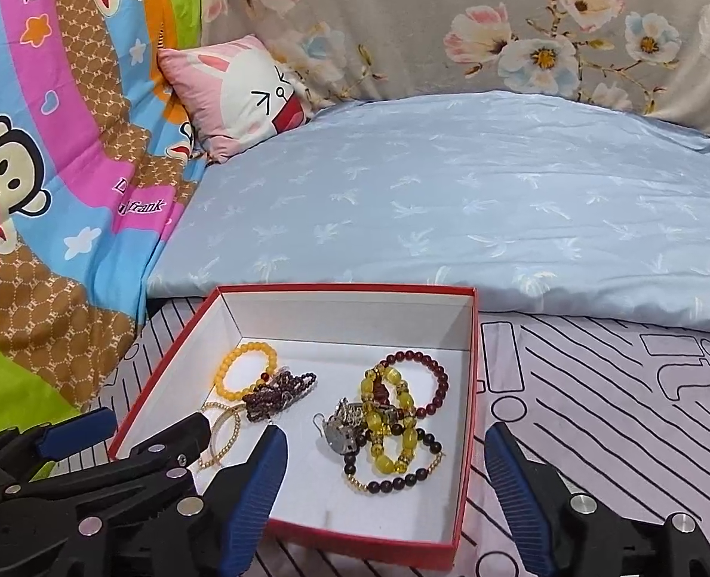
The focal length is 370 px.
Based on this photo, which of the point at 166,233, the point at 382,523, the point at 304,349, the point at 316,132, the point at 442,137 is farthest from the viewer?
the point at 316,132

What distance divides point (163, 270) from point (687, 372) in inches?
22.93

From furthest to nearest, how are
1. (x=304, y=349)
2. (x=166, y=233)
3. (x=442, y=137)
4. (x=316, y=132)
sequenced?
(x=316, y=132)
(x=442, y=137)
(x=166, y=233)
(x=304, y=349)

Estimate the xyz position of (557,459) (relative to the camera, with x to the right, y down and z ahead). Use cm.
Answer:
(13.4, 11.0, 19.9)

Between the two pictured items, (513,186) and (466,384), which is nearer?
(466,384)

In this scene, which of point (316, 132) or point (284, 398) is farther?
point (316, 132)

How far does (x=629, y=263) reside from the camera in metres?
0.300

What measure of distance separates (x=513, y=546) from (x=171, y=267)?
0.463m

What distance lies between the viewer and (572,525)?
0.058 m

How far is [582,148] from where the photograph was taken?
0.583 m

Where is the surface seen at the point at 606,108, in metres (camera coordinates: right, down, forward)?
(0.670, -0.533, 0.765)

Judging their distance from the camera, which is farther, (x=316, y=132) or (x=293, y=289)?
(x=316, y=132)

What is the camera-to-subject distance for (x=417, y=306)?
11.04 inches

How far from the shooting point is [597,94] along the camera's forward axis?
0.755 metres

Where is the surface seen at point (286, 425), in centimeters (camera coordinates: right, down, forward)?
(-5.4, 10.3, 26.7)

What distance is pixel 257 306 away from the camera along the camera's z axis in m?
0.326

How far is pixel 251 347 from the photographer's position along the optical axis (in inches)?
13.36

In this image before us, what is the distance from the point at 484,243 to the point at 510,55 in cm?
76.1

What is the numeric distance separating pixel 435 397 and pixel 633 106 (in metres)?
1.037

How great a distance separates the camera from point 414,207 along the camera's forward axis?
17.25 inches

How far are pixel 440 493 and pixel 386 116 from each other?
851 mm

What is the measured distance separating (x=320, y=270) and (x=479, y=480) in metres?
0.238

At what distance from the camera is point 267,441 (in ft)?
0.340
